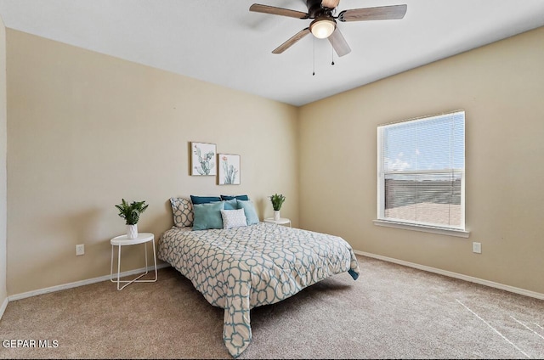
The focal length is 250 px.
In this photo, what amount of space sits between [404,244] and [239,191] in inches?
104

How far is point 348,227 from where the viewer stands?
419cm

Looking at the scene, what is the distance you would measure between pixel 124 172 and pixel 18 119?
1085 mm

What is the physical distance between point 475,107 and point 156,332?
13.2 feet

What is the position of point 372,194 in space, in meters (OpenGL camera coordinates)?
(1.58, -0.22, -3.87)

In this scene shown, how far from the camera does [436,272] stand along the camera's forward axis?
3158mm

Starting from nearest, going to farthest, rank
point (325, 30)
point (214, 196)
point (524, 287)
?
point (325, 30), point (524, 287), point (214, 196)

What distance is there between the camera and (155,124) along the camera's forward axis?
3.37 meters

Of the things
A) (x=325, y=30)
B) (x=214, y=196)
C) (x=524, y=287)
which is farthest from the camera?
(x=214, y=196)

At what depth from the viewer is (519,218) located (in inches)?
102

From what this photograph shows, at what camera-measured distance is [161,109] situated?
3422 millimetres

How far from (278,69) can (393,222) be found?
2.75 meters

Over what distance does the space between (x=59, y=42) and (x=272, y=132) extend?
314 centimetres

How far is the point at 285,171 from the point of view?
4.88m

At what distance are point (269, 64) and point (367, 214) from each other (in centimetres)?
269

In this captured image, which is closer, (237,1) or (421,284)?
(237,1)

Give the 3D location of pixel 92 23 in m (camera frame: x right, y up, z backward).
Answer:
(-1.77, 1.54, -2.42)

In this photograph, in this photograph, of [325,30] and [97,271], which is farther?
[97,271]

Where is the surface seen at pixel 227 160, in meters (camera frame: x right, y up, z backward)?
(-0.74, 0.32, -4.05)

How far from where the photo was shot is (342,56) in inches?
109

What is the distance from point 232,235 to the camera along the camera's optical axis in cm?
291

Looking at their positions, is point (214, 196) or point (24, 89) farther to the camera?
point (214, 196)

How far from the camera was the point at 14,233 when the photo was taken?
249cm
